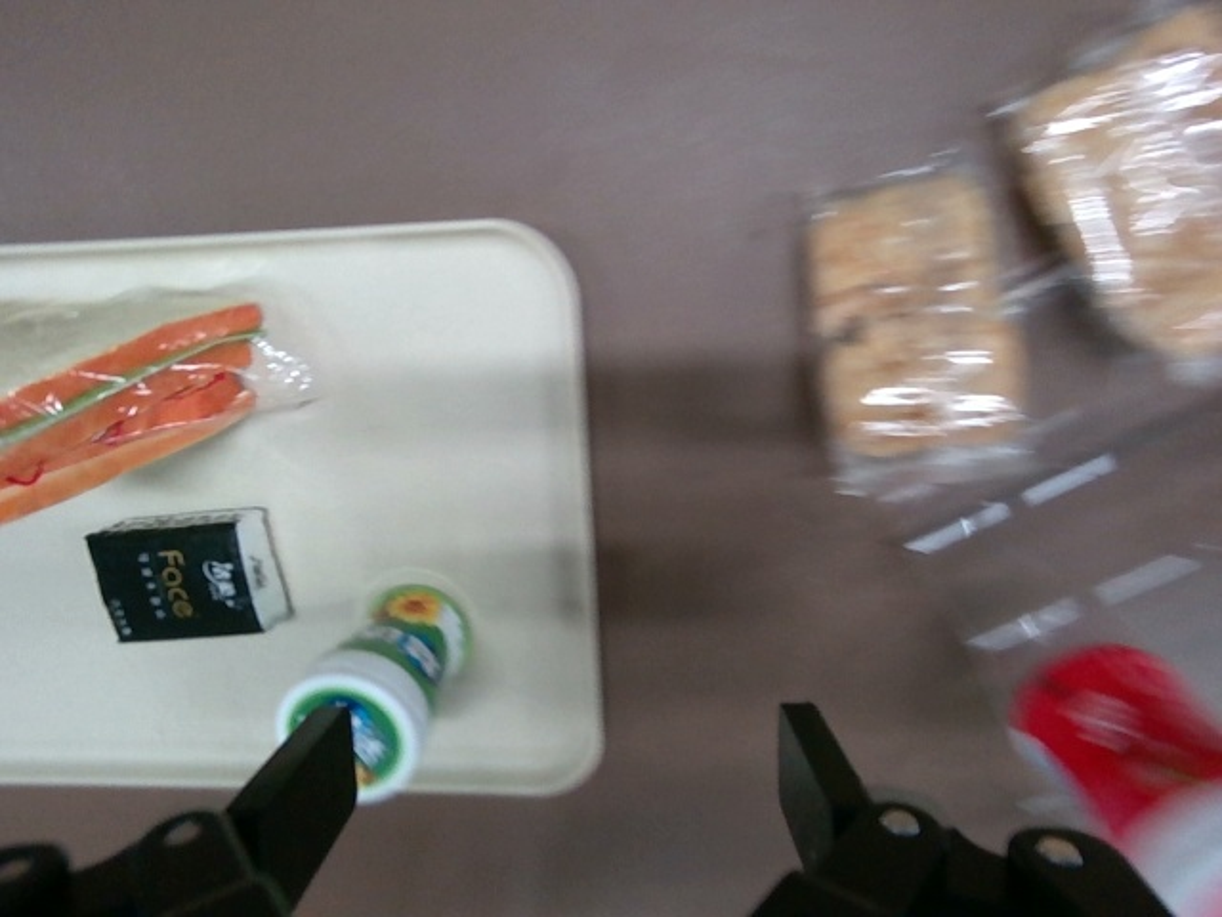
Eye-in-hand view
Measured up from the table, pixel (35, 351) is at 72 mm.
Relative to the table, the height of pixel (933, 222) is 31 mm.
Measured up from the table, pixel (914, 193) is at 22 mm.
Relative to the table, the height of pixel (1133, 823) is 153 mm.
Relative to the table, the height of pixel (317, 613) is 0 mm.
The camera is 312 mm above the table.
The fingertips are 177 mm off the table.
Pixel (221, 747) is 0 mm above the table.
